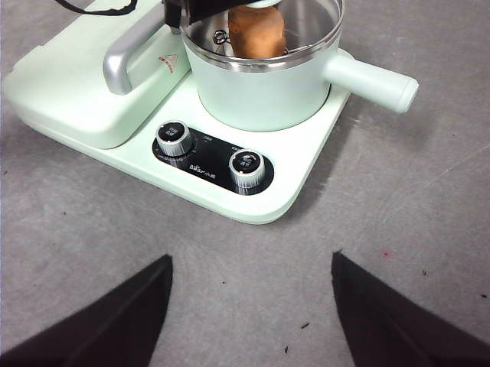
Is the steamer located at <263, 92> further left than the gripper is? Write 1 for yes and 0 for no.
0
Could you tell me how far to the left or right the potato located at <257, 30> is from the fingers, in metres?
Close to 0.006 m to the right.
How far does the arm still need to advance before the fingertips are even with the potato located at <257, 30>, in metres?
Close to 0.249 m.
Let me know the depth of the steamer located at <263, 92>. Measure in metres.
About 0.320 m from the camera.
